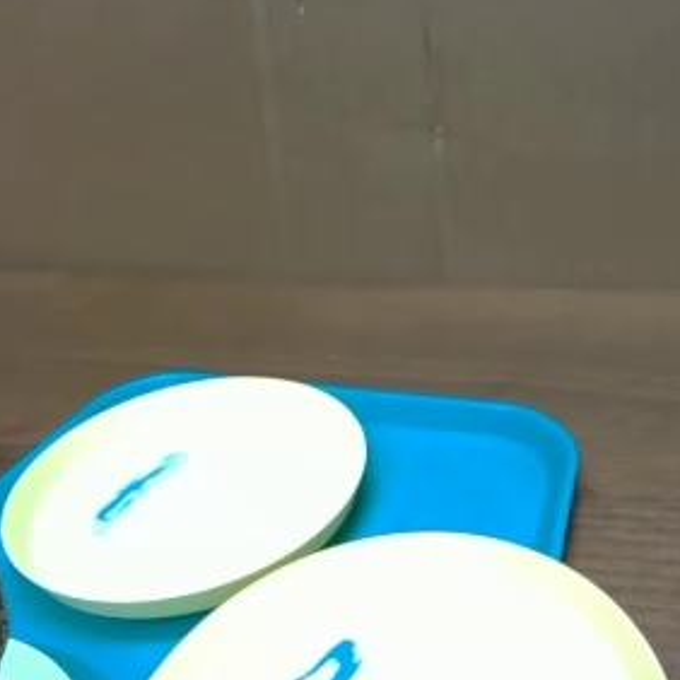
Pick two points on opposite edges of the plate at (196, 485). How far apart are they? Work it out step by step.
Real size: about 18.0 cm
Opposite edges: (26, 574), (349, 413)
Apparent size = sqrt((349 - 26)^2 + (574 - 413)^2) = 361 px
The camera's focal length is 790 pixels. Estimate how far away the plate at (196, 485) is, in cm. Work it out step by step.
Distance from the camera = focal length * real size / apparent size = 790 * 18.0 / 361 = 39.4 cm
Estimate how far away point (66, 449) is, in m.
0.438
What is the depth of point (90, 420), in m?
0.460
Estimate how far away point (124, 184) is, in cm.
72.3
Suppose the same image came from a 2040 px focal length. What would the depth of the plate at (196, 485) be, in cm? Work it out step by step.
Distance from the camera = focal length * real size / apparent size = 2040 * 18.0 / 361 = 101.7 cm
